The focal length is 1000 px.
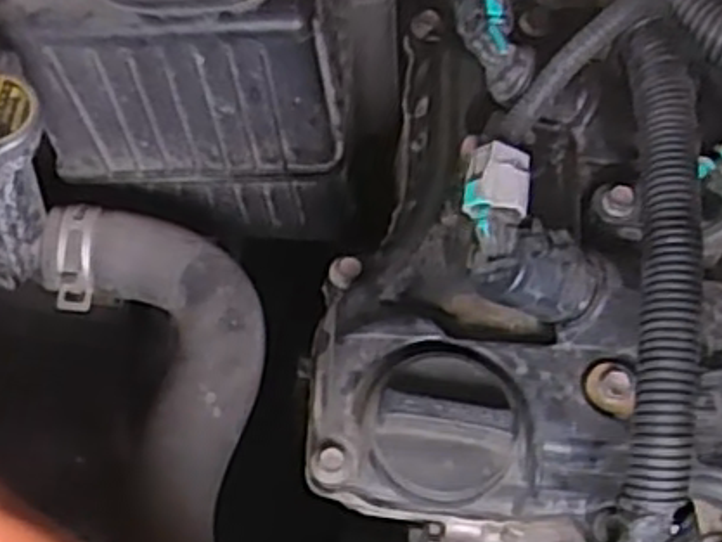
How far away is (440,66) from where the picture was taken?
17.47 inches

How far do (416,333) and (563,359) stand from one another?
55 mm

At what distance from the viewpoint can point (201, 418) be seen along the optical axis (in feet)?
1.370

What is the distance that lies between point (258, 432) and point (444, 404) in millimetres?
337

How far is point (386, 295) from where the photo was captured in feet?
1.282

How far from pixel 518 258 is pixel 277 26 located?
151 mm

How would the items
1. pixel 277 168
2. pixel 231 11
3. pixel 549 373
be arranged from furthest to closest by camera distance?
pixel 277 168 → pixel 231 11 → pixel 549 373

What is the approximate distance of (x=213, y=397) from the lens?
421mm

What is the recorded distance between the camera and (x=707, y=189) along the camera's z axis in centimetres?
40.3

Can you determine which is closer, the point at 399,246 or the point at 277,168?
the point at 399,246

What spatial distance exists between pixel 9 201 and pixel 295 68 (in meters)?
0.134

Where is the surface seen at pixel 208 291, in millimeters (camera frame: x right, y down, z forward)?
(-68, 9, 446)

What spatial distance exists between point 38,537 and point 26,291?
250 millimetres

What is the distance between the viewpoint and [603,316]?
14.62 inches

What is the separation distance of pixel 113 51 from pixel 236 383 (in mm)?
153

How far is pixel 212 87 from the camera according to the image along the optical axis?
450 mm

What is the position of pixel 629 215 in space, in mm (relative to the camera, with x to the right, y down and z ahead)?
(104, -21, 394)

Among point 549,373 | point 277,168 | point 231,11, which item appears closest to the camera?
point 549,373

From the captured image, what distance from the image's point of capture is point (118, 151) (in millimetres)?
490

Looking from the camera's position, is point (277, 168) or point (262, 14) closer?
point (262, 14)

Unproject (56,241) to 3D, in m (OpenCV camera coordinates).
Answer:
(-0.139, -0.013, 0.455)

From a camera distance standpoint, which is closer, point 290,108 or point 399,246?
point 399,246

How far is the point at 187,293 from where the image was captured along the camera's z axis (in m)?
0.446
